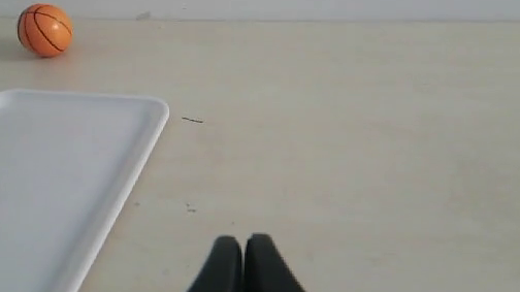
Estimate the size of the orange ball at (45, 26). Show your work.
Physical span ≈ 5.8 cm
Endpoints: (33, 51), (56, 6)
Span in pixels = √((56 − 33)² + (51 − 6)²) = 51 px
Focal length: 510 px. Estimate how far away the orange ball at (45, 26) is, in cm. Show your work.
Depth = focal length × physical span ÷ span in pixels = 510 × 5.8 ÷ 51 = 58.0 cm
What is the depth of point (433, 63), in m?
0.560
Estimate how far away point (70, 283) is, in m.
0.328
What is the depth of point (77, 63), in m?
0.587
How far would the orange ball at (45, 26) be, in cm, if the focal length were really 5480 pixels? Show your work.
Depth = focal length × physical span ÷ span in pixels = 5480 × 5.8 ÷ 51 = 623.2 cm
